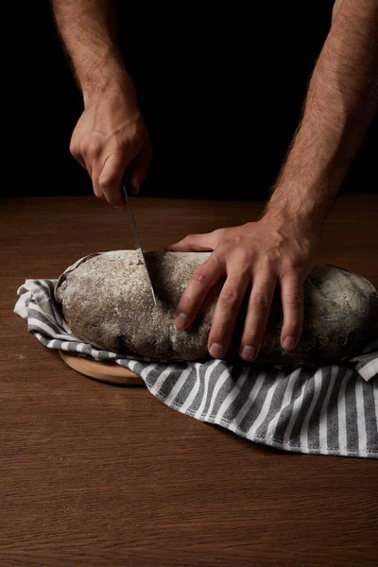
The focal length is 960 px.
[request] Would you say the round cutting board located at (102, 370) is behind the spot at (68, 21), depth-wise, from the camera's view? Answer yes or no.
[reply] No
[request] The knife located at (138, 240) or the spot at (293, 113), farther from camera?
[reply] That's the spot at (293, 113).
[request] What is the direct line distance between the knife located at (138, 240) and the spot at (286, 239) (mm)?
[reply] It comes to 170 millimeters.
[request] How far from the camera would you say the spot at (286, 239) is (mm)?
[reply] Maybe 1104 millimeters.
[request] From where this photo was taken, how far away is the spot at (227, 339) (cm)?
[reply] Roughly 105.6 centimeters.
